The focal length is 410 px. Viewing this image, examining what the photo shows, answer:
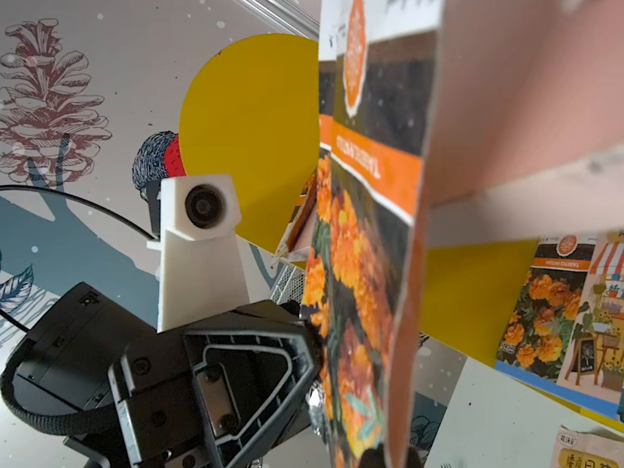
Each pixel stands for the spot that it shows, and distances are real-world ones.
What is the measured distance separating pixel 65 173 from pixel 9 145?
8.0 cm

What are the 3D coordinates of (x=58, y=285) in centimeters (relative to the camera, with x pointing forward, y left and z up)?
(72.1, 38.3, -7.4)

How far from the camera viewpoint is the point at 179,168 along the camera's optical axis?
2.433ft

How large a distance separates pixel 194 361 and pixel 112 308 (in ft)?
0.35

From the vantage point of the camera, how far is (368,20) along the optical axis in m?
0.07

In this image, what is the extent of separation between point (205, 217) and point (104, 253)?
0.57 metres

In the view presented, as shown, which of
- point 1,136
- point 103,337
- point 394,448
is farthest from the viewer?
point 1,136

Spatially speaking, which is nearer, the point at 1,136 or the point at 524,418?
the point at 524,418

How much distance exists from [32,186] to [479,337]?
0.69 meters

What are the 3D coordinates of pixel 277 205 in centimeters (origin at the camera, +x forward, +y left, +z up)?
(40.0, 2.8, 2.5)

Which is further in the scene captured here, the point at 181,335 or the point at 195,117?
the point at 195,117

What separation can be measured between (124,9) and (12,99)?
21.1 cm

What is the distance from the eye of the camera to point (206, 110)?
398 millimetres

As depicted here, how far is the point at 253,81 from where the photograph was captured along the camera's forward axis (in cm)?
40.5

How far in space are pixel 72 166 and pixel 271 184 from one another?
467 millimetres

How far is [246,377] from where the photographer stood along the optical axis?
20.3 cm

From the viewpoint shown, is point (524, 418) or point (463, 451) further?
point (463, 451)

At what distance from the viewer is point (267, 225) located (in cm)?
39.8

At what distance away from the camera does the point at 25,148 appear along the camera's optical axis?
2.351 ft

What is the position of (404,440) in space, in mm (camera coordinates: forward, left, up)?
(71, -17, -34)

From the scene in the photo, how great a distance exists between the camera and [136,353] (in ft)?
0.66

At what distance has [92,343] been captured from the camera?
270mm

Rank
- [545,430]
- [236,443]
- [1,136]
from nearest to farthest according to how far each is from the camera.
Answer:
1. [236,443]
2. [545,430]
3. [1,136]
